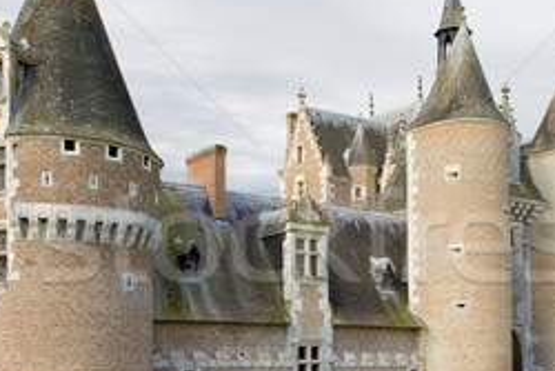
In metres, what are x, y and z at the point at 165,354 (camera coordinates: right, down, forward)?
(-2.75, 4.16, 23.00)

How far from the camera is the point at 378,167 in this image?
130 feet

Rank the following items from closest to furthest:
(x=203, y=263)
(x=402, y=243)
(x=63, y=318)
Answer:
(x=63, y=318)
(x=203, y=263)
(x=402, y=243)

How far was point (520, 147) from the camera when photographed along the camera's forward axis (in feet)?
105

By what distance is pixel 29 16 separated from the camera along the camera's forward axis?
2225 cm

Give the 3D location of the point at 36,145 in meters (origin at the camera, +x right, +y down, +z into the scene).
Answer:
(-5.19, -0.85, 20.74)

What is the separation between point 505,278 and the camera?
2711 cm

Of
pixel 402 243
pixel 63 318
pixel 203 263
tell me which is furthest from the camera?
pixel 402 243

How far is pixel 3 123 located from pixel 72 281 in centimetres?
382

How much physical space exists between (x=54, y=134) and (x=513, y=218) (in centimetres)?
1578

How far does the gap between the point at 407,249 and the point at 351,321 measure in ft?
12.9

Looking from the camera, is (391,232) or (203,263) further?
(391,232)

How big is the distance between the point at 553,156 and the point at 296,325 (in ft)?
37.5

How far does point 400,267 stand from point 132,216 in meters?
10.9

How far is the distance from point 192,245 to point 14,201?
5602 millimetres

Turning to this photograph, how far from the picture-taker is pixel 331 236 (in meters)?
28.7

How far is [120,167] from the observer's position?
21530 millimetres

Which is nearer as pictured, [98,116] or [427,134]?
[98,116]

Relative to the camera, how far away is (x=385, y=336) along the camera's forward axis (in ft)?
89.3

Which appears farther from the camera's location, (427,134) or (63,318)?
(427,134)

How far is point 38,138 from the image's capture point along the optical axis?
20746mm

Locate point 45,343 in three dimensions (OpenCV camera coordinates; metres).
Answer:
(-4.96, 3.40, 20.26)

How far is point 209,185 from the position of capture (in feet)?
89.5
